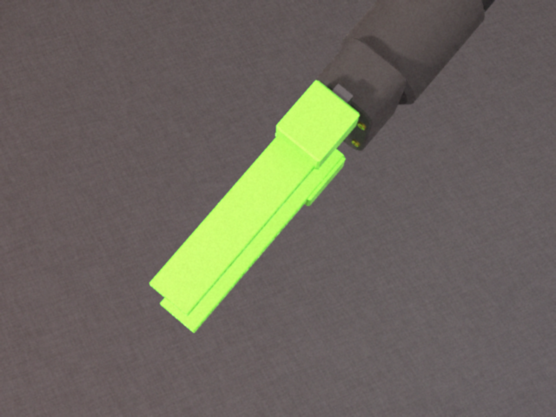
The spot at (x=378, y=150) is at a depth of 107.4 cm.
The spot at (x=329, y=246) is at a depth of 100.4 cm.
The spot at (x=420, y=106) is at a depth of 111.1 cm.
The spot at (x=342, y=69) is at a depth of 60.2 cm.
